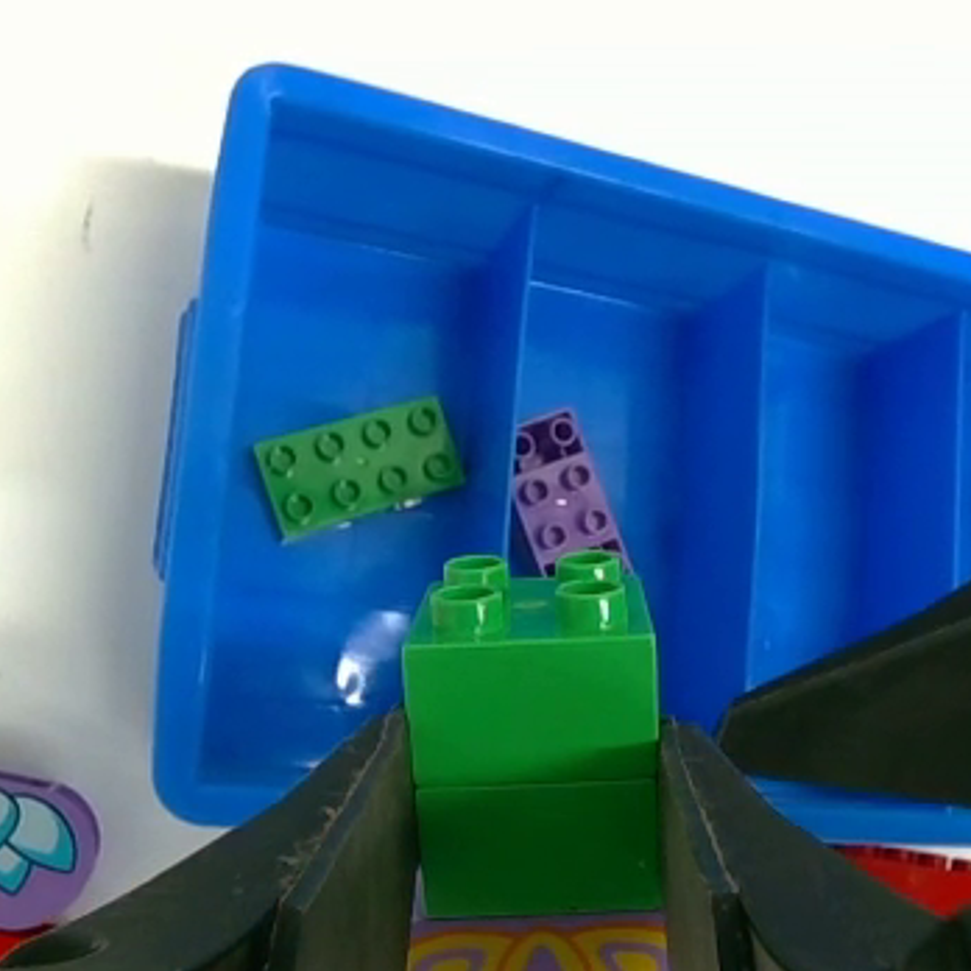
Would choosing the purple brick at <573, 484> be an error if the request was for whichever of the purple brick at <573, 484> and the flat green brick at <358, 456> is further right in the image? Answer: no
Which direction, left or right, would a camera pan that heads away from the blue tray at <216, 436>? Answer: right
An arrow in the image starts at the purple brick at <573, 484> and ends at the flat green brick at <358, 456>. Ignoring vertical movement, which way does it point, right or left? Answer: left
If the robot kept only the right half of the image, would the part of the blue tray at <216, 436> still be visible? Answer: no
